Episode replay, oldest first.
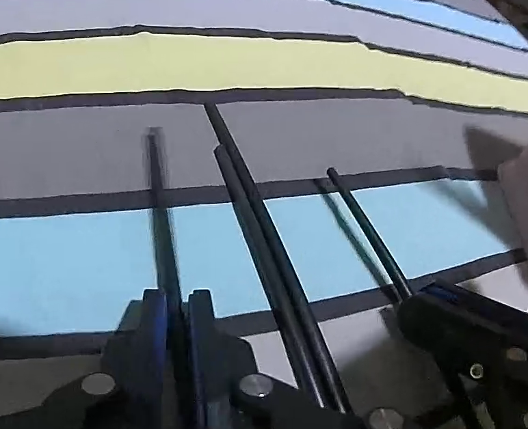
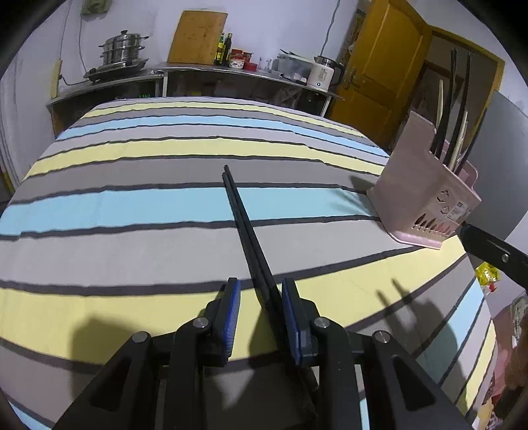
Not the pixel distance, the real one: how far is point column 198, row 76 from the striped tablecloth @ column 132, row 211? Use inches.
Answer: It's about 53.4 in.
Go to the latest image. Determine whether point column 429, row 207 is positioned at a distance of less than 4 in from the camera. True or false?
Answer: false
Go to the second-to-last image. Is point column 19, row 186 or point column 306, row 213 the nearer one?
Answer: Point column 19, row 186 is in front.
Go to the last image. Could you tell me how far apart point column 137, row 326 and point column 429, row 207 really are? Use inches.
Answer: Best guess: 11.3 in.
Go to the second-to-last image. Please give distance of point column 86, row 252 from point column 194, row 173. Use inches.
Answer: Best guess: 2.0 in.
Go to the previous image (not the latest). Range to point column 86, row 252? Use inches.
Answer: Approximately 5.1 in.
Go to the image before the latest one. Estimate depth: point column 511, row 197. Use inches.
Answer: Roughly 8.6 in from the viewpoint.
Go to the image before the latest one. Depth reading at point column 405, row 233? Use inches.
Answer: Somewhere near 6.9 in.
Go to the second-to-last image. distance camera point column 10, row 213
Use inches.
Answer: 5.0 in.
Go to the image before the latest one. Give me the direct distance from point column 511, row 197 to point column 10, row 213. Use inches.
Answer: Approximately 9.9 in.
